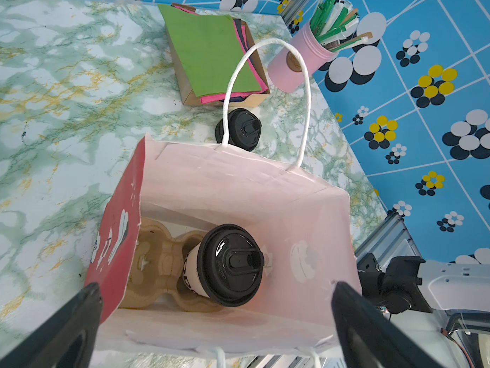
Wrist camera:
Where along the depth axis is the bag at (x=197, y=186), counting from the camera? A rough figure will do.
I'd say 26 cm.
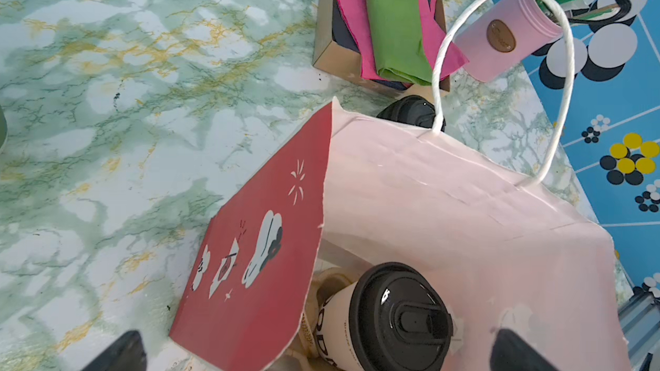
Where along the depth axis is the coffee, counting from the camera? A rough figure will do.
I'd say 26 cm.
